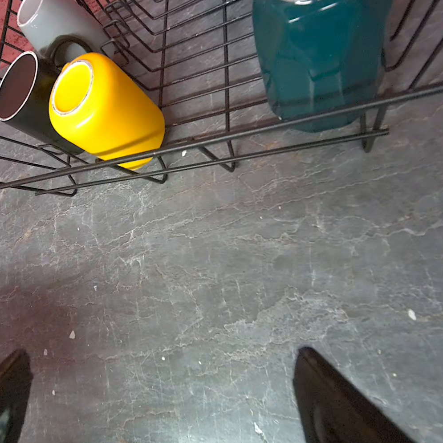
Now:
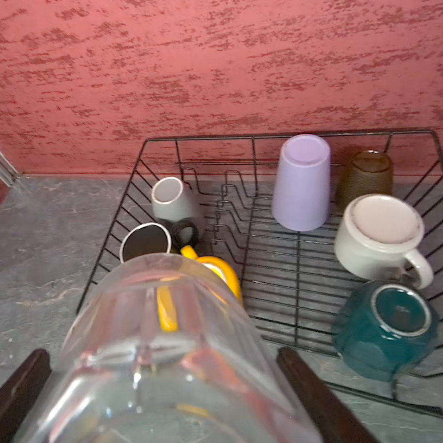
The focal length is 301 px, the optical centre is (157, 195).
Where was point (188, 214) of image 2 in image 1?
[72, 29]
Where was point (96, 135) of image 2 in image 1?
out of view
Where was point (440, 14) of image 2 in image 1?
out of view
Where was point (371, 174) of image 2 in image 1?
out of view
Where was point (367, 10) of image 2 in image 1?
out of view
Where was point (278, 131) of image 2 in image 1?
out of view
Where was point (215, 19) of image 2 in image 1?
out of view
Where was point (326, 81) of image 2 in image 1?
out of view
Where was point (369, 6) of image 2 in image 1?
out of view
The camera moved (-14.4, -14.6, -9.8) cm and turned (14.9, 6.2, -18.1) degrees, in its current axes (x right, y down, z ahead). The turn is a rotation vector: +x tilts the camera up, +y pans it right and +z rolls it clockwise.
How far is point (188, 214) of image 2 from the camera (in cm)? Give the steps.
Match in image 1: (72, 29)
Lens distortion: small, but non-square pixels can throw off triangulation
Depth ≈ 47.7 cm
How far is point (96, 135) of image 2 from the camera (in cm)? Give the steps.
Match in image 1: out of view, so can't triangulate
Depth ≈ 66.7 cm
